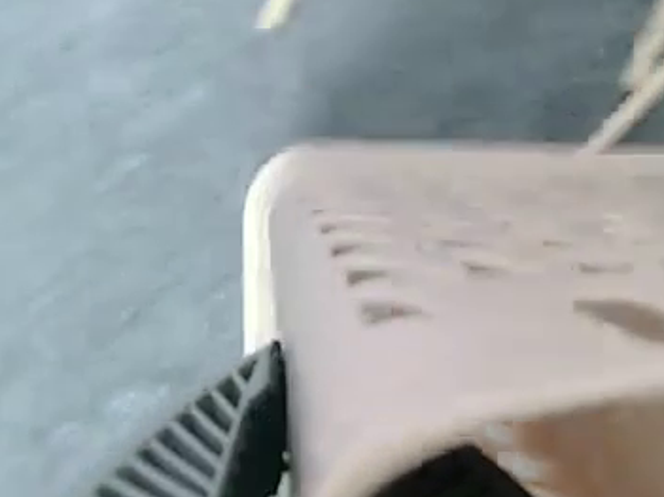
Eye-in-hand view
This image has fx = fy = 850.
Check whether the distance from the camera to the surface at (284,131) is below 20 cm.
no

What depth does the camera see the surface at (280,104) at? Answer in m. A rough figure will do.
0.30 m

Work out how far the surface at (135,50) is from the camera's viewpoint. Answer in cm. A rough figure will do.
31 cm

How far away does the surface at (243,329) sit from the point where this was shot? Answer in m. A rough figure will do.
0.30 m

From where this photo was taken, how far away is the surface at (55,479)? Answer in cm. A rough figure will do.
31 cm

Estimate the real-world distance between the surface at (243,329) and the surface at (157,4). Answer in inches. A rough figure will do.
5 in

